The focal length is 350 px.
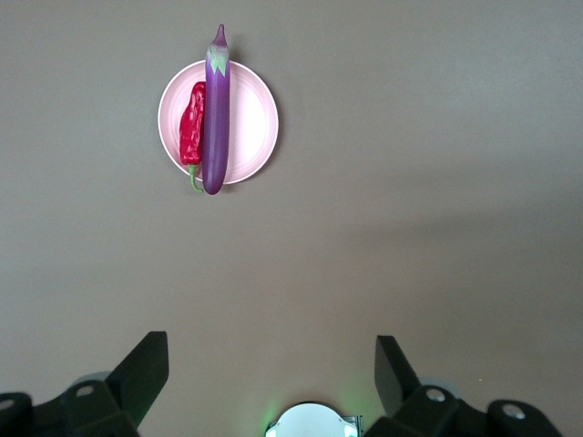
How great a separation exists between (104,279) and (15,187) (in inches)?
8.90

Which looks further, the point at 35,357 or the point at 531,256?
the point at 35,357

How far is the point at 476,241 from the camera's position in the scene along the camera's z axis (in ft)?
2.05

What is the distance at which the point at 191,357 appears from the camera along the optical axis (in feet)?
2.31

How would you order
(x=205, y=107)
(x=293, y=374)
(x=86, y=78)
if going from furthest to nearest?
1. (x=293, y=374)
2. (x=86, y=78)
3. (x=205, y=107)

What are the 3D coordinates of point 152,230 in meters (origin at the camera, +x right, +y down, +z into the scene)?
(-0.260, 0.015, 0.645)

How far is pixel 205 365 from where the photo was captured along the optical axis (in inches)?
27.77

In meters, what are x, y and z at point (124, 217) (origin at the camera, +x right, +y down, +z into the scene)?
(-0.310, -0.010, 0.641)

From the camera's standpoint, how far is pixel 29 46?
1.899 feet

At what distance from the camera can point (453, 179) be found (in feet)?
1.98

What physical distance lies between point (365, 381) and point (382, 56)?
0.60 m

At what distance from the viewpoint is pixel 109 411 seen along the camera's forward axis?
0.10 m

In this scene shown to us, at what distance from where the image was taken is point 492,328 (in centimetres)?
66.2

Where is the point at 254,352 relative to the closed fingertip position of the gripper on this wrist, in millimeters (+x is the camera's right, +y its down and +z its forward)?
(-68, 195, 530)

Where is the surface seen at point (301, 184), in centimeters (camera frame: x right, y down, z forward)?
(1.2, -6.6, 61.5)

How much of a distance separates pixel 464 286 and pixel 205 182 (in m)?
0.50

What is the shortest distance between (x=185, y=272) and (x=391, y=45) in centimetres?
52.9

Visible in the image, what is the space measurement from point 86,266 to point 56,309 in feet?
0.39

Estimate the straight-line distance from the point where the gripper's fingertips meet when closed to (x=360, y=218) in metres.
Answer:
0.48

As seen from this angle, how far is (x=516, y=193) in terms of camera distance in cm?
60.4

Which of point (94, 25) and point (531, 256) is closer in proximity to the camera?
point (94, 25)

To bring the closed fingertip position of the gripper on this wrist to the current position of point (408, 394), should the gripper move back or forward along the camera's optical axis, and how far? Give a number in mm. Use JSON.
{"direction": "back", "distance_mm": 52}

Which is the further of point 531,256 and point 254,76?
point 531,256

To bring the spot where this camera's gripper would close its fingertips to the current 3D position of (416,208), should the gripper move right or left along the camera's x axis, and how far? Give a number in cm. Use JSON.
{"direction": "right", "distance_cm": 22.4}

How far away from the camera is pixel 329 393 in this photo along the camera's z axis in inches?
27.92

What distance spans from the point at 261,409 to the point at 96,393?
0.70 meters

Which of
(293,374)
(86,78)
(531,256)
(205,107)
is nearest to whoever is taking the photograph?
(205,107)
